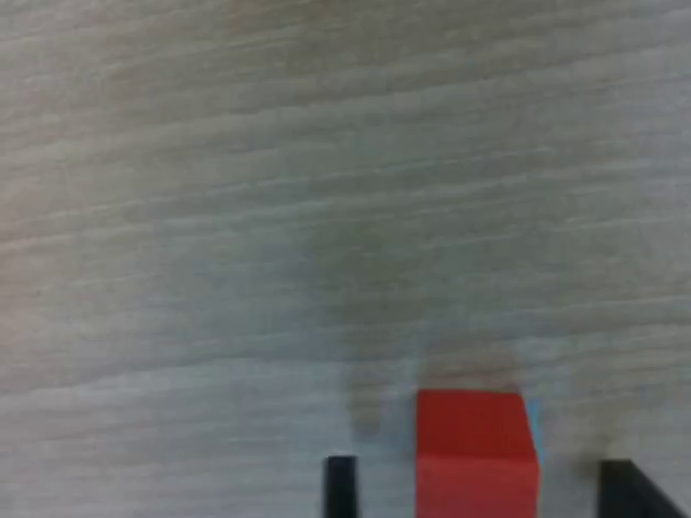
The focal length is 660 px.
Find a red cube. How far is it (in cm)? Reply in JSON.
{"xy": [478, 464], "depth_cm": 13.9}
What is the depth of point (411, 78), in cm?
13.6
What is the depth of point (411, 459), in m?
0.17
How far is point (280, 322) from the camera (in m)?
0.16
